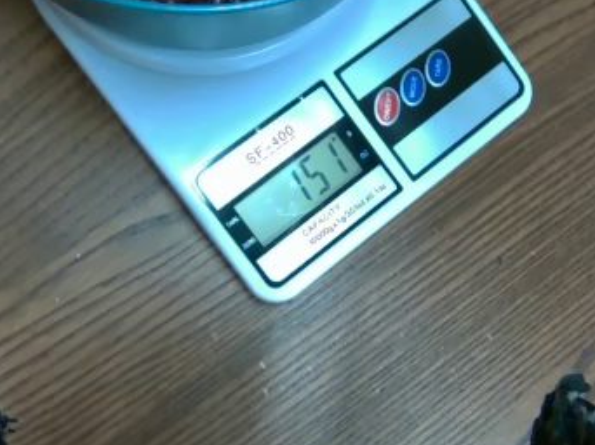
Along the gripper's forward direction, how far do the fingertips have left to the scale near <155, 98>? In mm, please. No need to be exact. 149
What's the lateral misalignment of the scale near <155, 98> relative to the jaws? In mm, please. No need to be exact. left 48
